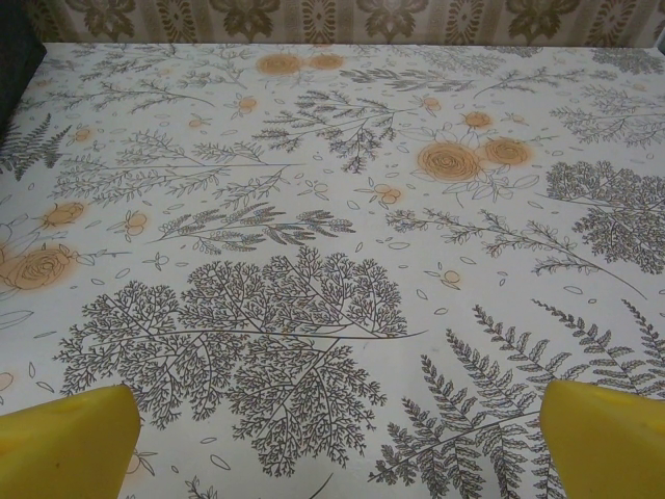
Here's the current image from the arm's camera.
Q: Of the spot at pixel (597, 123) and the spot at pixel (259, 418), which is a longer way from the camera? Tell me briefly.
A: That's the spot at pixel (597, 123).
Q: Estimate how far from the lens the spot at pixel (357, 366) is. Tell me briefly.
A: Somewhere near 6.8 inches.
Q: Depth of the spot at pixel (163, 112) from the viewer? Tell me briefly.
A: 11.9 inches, roughly.
